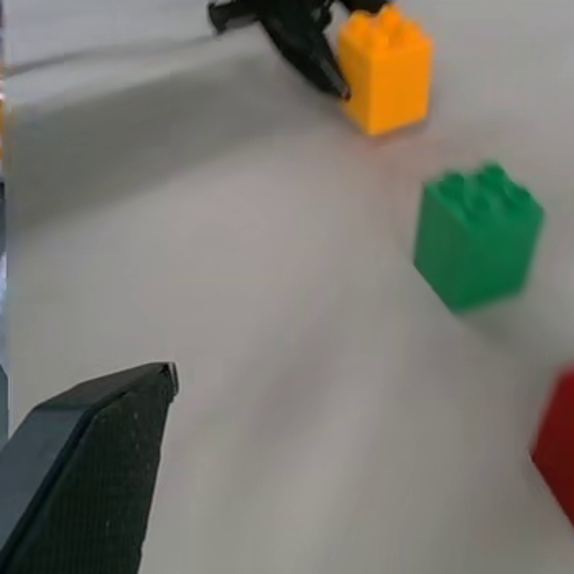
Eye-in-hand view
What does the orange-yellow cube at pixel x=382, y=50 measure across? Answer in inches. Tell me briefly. My estimate is 1.7 inches.
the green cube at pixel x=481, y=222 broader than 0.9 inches yes
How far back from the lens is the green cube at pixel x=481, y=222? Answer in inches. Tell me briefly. 8.6 inches from the camera.
